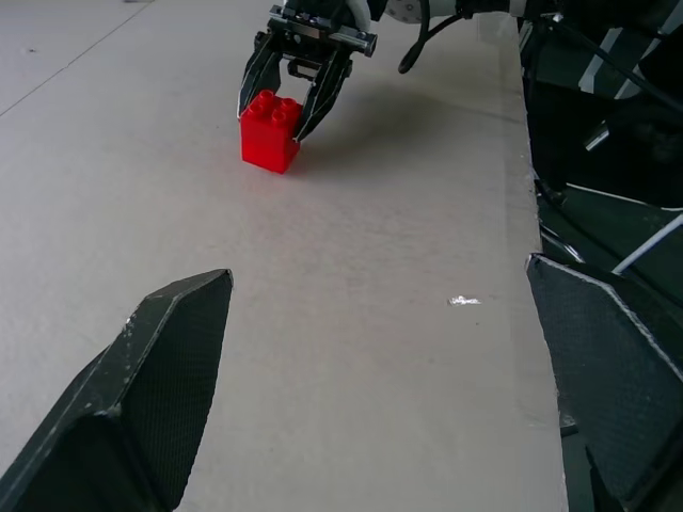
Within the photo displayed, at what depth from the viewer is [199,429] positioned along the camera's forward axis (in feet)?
0.264

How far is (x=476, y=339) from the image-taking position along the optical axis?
0.718 feet

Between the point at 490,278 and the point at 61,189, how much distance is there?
0.269 metres

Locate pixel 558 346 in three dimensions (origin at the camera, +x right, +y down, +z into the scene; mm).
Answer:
(46, 19, 88)

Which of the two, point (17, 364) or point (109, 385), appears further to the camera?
point (17, 364)

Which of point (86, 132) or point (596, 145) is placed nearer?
point (86, 132)

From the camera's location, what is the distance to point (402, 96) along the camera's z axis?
35.9 cm

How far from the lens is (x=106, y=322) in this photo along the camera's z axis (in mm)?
208

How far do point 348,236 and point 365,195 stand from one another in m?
0.038

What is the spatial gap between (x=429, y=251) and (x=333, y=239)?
5.8cm

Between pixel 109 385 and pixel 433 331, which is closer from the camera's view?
pixel 109 385

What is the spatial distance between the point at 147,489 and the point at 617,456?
0.247 ft

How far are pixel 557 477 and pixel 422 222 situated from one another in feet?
0.505

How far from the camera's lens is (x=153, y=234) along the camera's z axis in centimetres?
24.6

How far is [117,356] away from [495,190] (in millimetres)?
277

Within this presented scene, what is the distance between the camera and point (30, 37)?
1.234 feet

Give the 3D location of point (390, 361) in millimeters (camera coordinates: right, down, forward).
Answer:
(24, 51, 208)

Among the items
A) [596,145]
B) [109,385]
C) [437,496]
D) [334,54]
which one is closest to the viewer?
[109,385]

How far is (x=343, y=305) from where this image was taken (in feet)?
0.744

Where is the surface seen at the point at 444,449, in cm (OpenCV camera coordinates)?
(4.5, 8.4, 18.3)

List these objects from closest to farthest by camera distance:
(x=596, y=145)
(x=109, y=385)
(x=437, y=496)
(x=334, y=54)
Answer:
(x=109, y=385), (x=437, y=496), (x=334, y=54), (x=596, y=145)

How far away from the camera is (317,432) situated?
18.4 cm

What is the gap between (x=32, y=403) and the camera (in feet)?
0.595
